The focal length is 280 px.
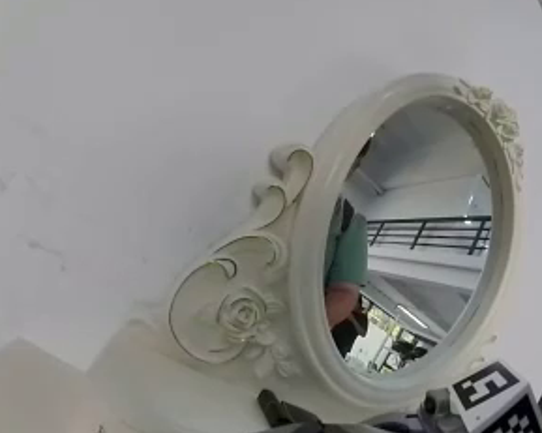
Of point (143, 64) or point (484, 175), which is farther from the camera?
point (484, 175)

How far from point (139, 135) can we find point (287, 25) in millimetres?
283

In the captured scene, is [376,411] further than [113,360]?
Yes

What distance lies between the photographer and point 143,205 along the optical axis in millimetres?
372

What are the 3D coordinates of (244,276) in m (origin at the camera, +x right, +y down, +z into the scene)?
(-0.035, 0.077, 0.365)

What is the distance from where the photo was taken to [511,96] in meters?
0.568

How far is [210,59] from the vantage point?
1.337 feet

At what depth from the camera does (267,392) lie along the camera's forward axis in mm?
339

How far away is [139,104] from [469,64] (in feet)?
2.110

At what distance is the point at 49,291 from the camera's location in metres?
0.327

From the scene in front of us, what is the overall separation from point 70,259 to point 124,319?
4.35 inches

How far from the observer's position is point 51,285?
1.078 ft

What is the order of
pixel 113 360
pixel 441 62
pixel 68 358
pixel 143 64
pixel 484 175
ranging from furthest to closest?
pixel 484 175 → pixel 441 62 → pixel 143 64 → pixel 68 358 → pixel 113 360

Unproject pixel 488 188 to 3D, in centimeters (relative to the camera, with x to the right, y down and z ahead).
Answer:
(52.0, -9.4, 58.3)

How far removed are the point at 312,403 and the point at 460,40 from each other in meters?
0.801

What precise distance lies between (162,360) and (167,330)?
38 mm

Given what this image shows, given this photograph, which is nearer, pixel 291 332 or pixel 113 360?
pixel 113 360

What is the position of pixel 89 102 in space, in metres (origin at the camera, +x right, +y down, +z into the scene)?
(-0.246, -0.163, 0.364)

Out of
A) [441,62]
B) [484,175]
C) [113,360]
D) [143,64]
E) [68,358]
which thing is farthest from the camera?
[484,175]

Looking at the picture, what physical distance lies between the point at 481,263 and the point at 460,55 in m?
0.483

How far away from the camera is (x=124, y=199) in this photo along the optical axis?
0.367 meters

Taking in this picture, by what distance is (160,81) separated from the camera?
0.390 metres

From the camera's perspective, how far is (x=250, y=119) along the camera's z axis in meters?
0.415
